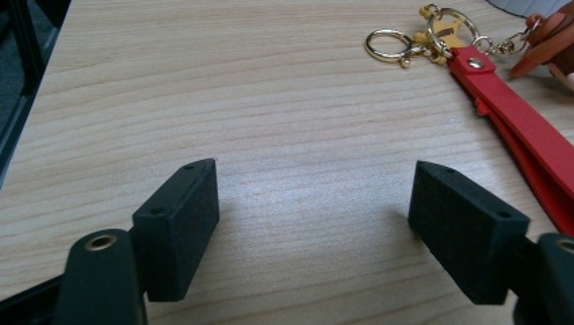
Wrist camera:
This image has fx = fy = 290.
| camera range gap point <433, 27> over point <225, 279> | 51 millimetres |
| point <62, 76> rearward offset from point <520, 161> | 25 millimetres |
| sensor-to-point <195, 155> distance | 117 millimetres |
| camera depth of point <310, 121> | 126 millimetres |
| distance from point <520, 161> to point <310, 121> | 83 millimetres |
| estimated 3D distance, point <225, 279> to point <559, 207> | 118 millimetres |
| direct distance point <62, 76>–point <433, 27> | 181 millimetres |
